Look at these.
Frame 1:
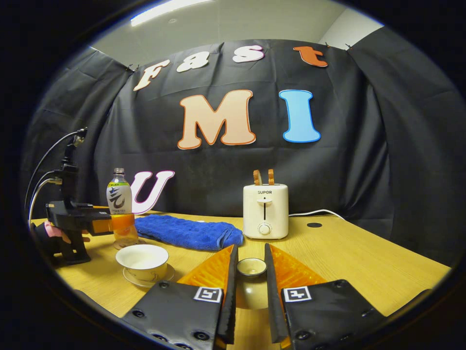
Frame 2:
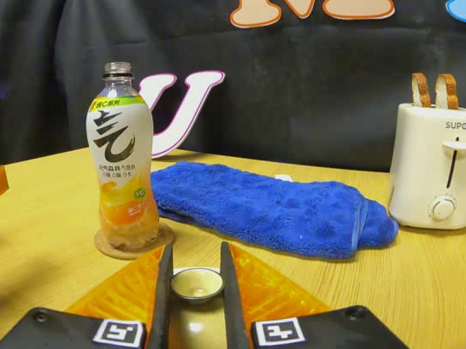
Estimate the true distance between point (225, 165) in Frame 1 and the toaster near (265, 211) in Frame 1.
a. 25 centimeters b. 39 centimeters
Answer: b.
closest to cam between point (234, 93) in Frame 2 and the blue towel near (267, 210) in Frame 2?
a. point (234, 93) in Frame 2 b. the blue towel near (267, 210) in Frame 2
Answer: b.
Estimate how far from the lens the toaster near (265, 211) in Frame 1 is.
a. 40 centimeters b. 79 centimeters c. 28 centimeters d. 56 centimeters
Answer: a.
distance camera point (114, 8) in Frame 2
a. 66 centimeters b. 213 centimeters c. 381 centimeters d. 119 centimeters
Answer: a.
